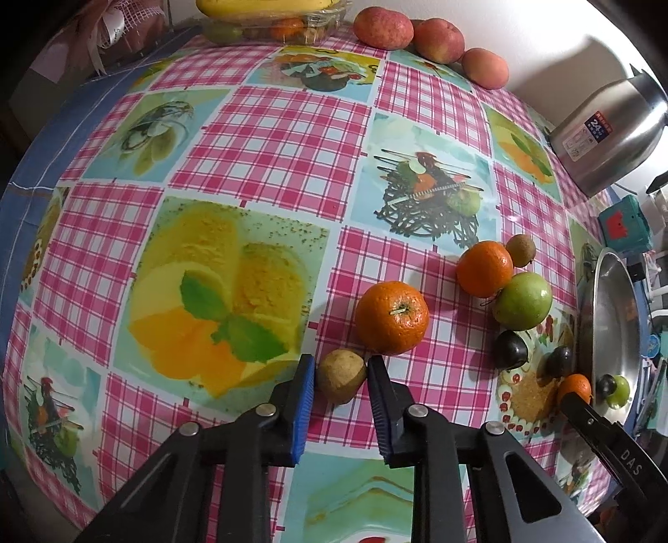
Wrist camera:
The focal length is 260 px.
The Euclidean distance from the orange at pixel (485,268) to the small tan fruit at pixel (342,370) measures 95mm.
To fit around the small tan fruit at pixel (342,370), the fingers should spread 21mm.
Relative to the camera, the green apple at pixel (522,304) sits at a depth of 125mm.
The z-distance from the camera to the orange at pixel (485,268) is 126mm.
